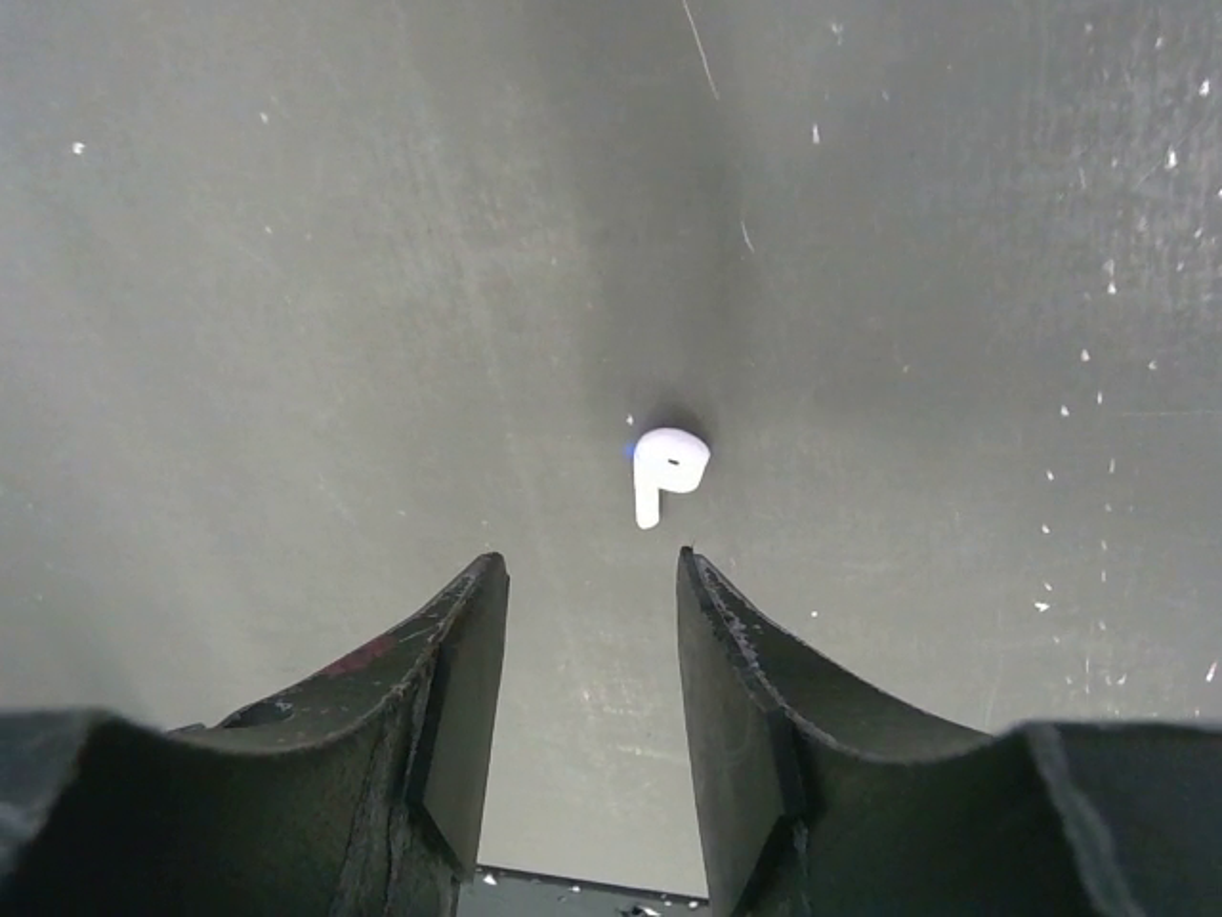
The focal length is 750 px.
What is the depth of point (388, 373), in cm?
20.8
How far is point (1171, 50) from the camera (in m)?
0.129
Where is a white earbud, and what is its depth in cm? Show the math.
Pixel: (669, 457)
Edge pixels: (634, 478), (701, 478)
Apparent size = 701 - 634 = 67 px
Actual size ≈ 1.8 cm
Depth = focal length · actual size / apparent size = 750 · 1.8 / 67 = 20.1 cm
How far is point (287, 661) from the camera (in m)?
0.282
